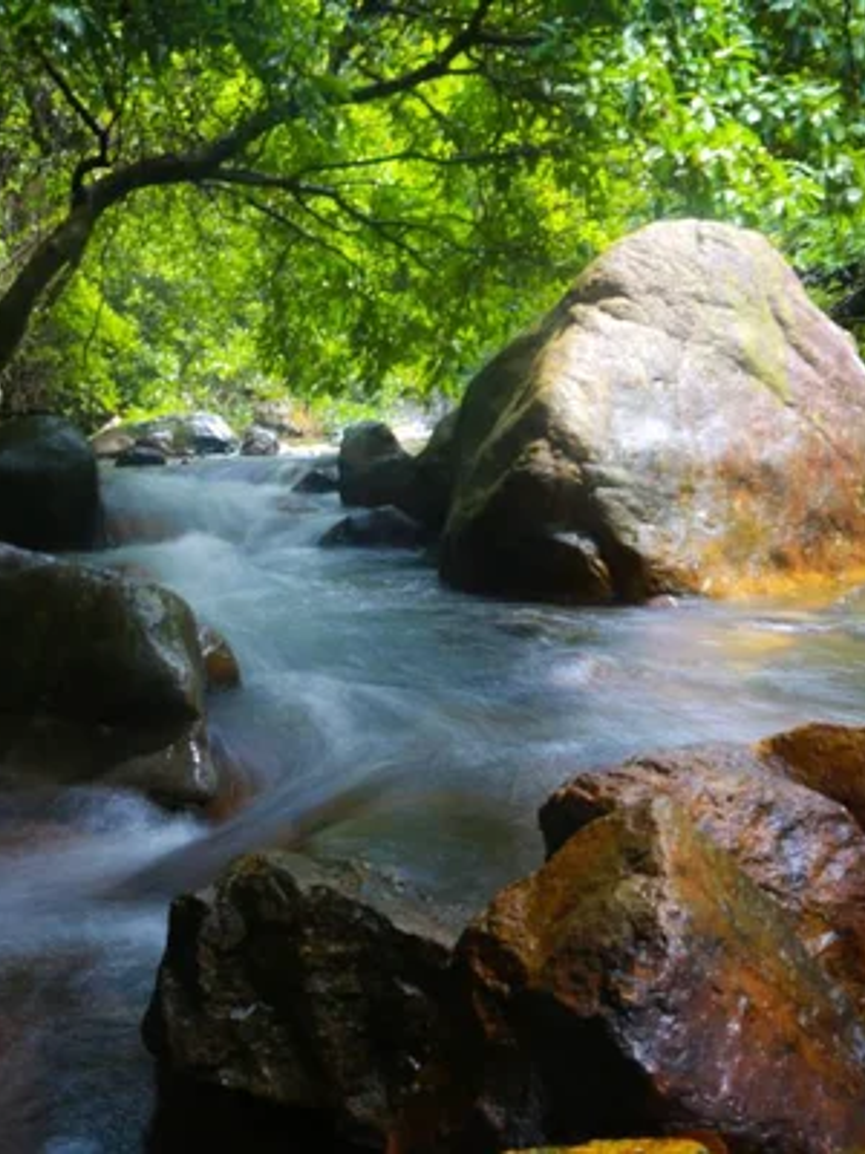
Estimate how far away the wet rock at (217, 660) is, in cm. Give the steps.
Edge pixels: (210, 625), (225, 689)
Actual size: about 28.1 cm
Size in the image = sqrt((225 - 210)^2 + (689 - 625)^2) = 66 px
Focal length: about 1100 px
Depth = focal length * actual size / size in the image = 1100 * 28.1 / 66 = 468.3 cm
